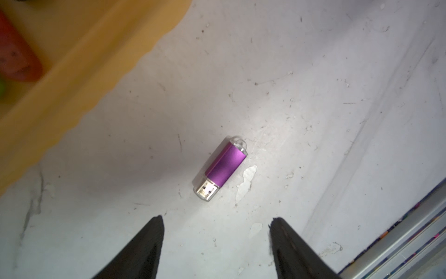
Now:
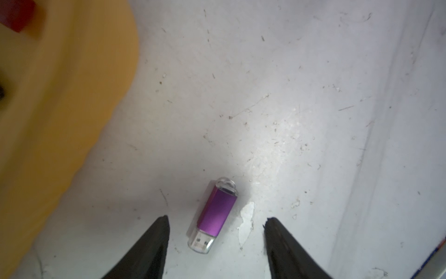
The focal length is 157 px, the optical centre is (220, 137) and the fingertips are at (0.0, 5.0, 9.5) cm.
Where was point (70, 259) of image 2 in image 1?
[75, 182]
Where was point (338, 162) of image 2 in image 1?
[331, 148]
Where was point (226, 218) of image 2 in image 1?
[231, 174]
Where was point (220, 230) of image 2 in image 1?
[224, 183]
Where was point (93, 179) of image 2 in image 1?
[115, 108]
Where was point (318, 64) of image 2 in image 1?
[338, 58]
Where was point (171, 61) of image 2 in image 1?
[217, 12]
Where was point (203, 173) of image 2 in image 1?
[220, 129]
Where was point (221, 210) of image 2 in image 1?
[229, 165]
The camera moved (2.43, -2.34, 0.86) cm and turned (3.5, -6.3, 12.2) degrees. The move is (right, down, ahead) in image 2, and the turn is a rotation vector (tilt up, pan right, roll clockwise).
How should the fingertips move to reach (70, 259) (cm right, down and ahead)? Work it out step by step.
Same point in image 1: (75, 182)
Lens distortion: small, but non-square pixels can throw off triangulation
Depth ≈ 11.0 cm
Right of the camera ≈ -10.5 cm
Down from the camera ≈ 8.0 cm
From the fingertips = (right, down, depth) − fingertips = (-10.5, 8.0, 11.0) − (0.0, 5.0, 9.5) = (-10.5, 3.0, 1.5) cm
Is that point where the fingertips would close? no
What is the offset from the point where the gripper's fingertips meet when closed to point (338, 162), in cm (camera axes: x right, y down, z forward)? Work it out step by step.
Same point in image 1: (331, 148)
Lens distortion: small
Corrected for the turn = (331, 148) rotated by (-3.5, 6.3, -12.2) degrees = (360, 131)
Disparity in y = 131 − 162 = -31 px
Pixels from centre = 131 − 137 = -6 px
Depth = (focal length × move down − pixels from centre × move ahead) ÷ disparity = (157 × (-2.34) − (-6) × 0.86) ÷ (-31) = (-367.38 − (-5.16)) ÷ (-31) = -362.22 ÷ (-31) = 11.7 cm
Right of the camera = (x − centre x) × depth ÷ focal length = (338 − 220) × 11.7 ÷ 157 = 8.8 cm
Down from the camera = (y − centre y) × depth ÷ focal length = (162 − 137) × 11.7 ÷ 157 = 1.9 cm
From the fingertips = (right, down, depth) − fingertips = (8.8, 1.9, 11.7) − (0.0, 5.0, 9.5) = (8.8, -3.1, 2.2) cm
Is that point where the fingertips would close? no
